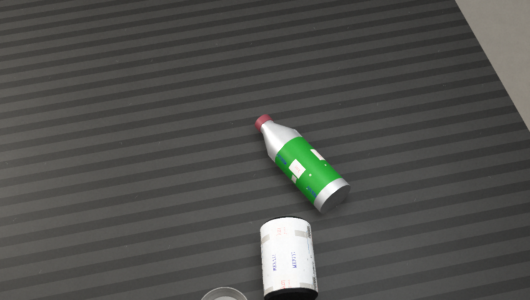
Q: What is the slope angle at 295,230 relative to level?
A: 22°
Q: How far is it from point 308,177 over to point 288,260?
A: 14.4 cm
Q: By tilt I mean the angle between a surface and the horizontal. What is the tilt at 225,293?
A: 60°
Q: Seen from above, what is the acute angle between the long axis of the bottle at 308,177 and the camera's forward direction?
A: 33°
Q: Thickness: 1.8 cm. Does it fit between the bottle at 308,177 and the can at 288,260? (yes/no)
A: yes
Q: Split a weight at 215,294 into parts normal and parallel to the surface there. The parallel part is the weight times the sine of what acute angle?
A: 61°
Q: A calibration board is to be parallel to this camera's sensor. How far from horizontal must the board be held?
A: 33°
